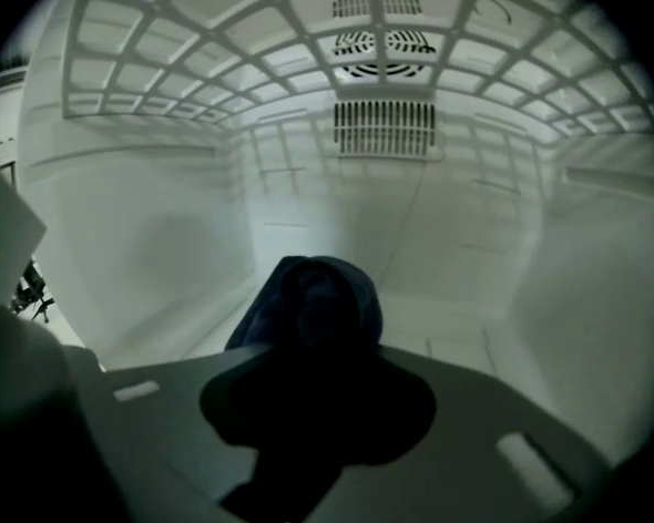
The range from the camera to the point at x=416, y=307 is 0.18 m.
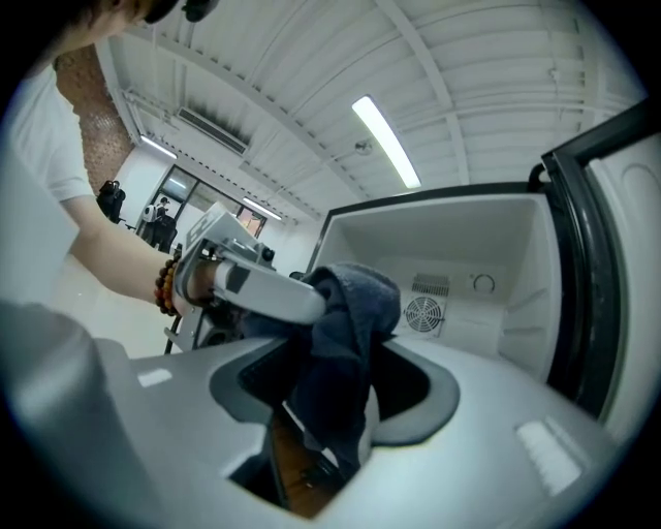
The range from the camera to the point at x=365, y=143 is 1.44 m.
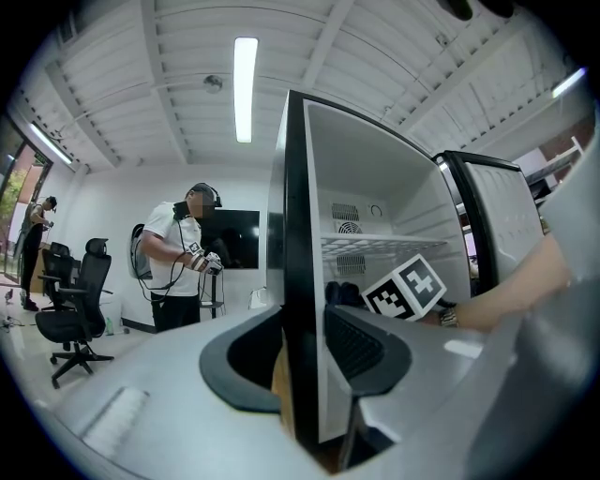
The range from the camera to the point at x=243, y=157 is 2.17 m.
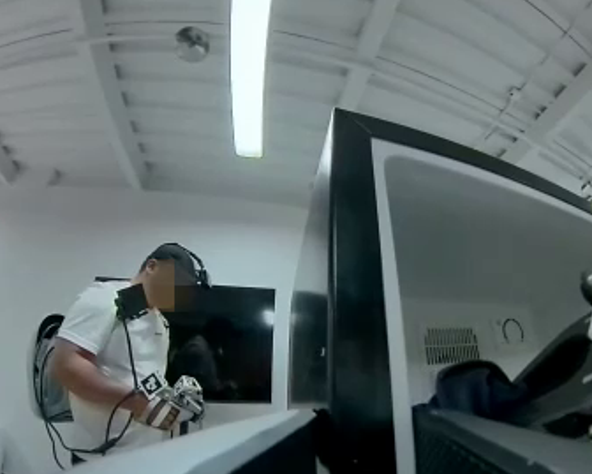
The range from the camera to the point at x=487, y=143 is 1.86 m.
